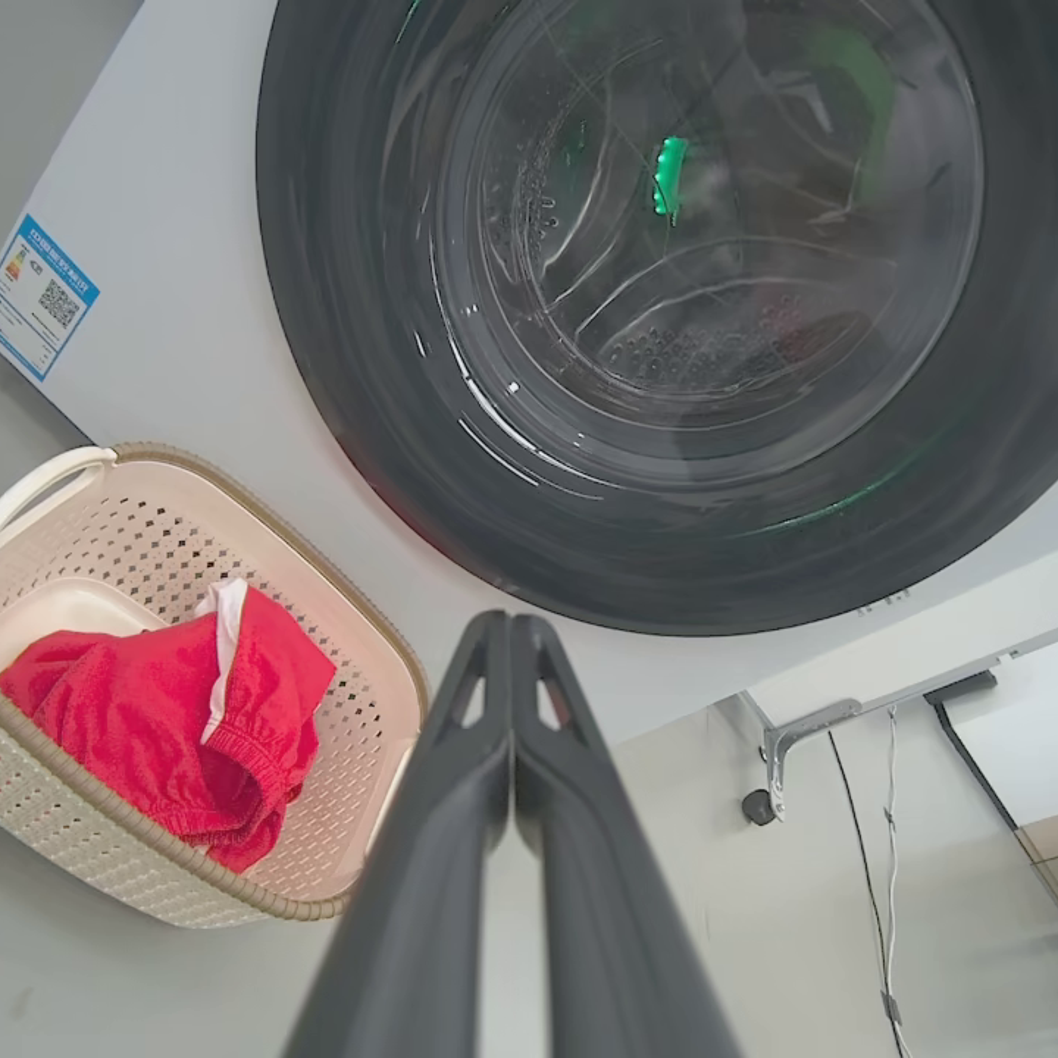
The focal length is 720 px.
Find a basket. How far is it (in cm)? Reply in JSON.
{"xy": [106, 541], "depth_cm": 45.1}
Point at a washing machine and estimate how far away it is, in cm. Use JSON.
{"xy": [714, 321], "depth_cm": 41.2}
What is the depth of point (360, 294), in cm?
40.1
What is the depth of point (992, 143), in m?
0.32
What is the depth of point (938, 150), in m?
0.34
